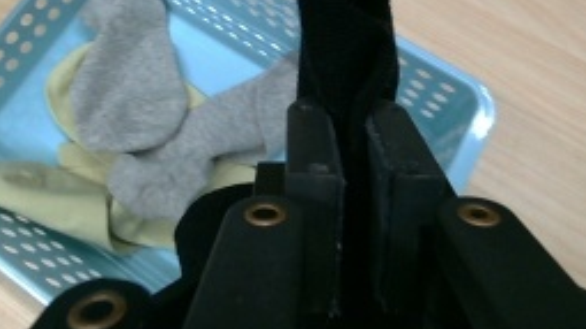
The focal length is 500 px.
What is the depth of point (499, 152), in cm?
33.3
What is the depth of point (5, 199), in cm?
27.8
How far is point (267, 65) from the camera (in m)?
0.351
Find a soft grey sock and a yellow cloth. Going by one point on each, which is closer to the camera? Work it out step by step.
Soft grey sock: at (127, 93), depth ≈ 33.1 cm
Yellow cloth: at (54, 194), depth ≈ 28.8 cm
Depths: 28.8 < 33.1
Closer: yellow cloth
